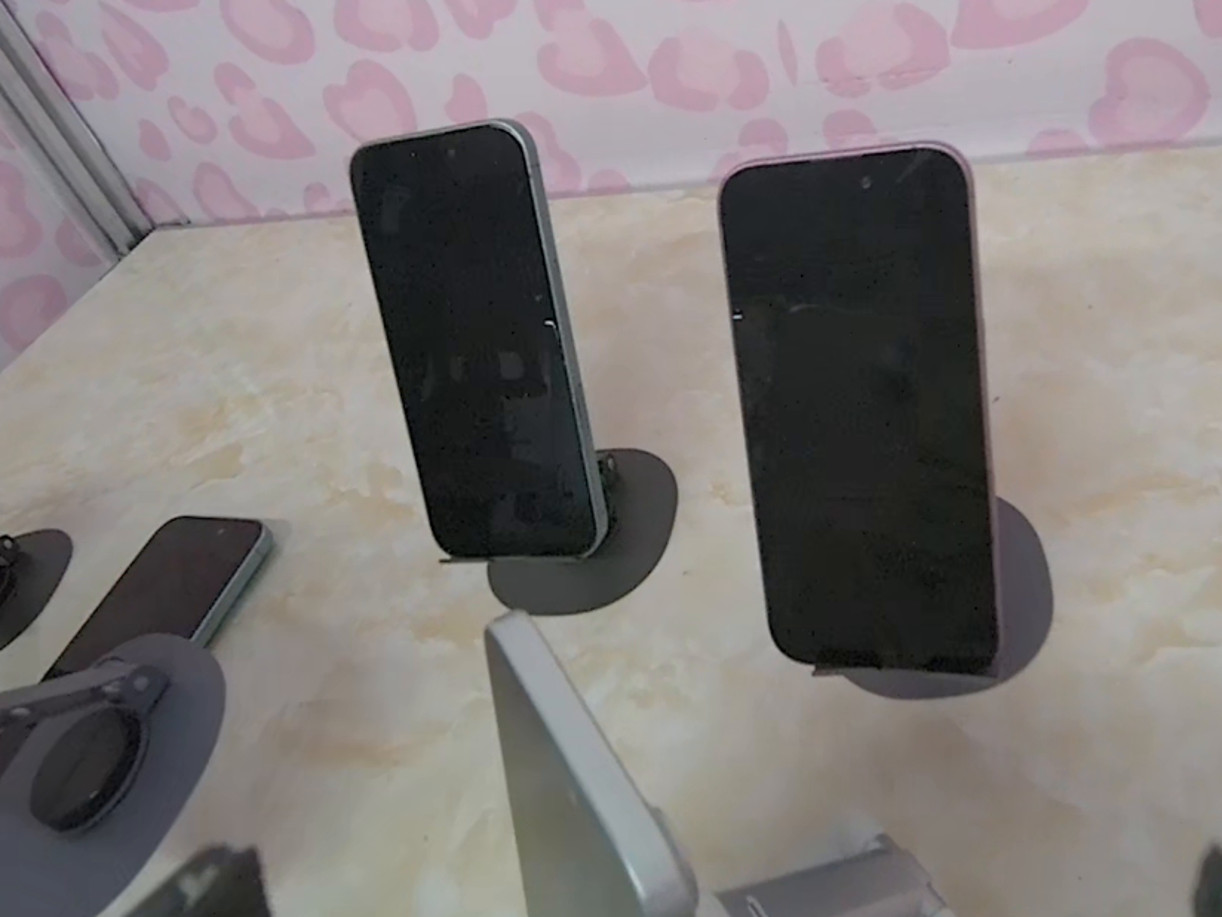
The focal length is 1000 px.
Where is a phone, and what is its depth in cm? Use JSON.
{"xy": [450, 189], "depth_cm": 33.4}
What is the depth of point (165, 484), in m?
0.530
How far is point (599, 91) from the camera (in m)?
0.626
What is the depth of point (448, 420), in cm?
35.8
